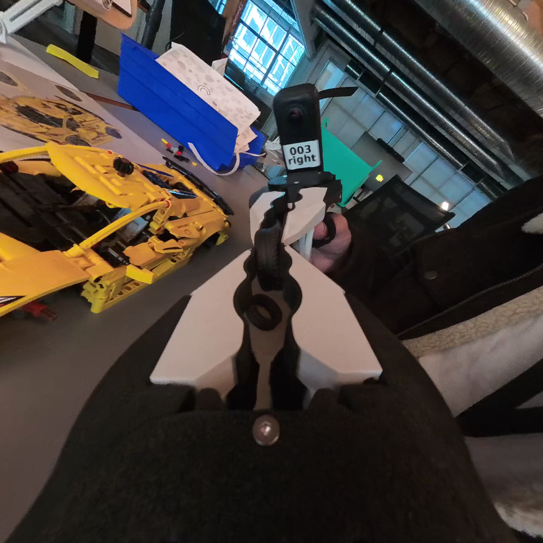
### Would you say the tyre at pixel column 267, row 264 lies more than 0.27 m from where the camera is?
No.

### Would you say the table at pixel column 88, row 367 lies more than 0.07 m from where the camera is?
Yes.

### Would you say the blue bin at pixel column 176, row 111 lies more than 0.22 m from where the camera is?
Yes.

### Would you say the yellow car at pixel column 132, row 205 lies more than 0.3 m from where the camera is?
No.

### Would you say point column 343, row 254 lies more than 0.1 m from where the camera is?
Yes.

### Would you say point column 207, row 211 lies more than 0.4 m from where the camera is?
No.

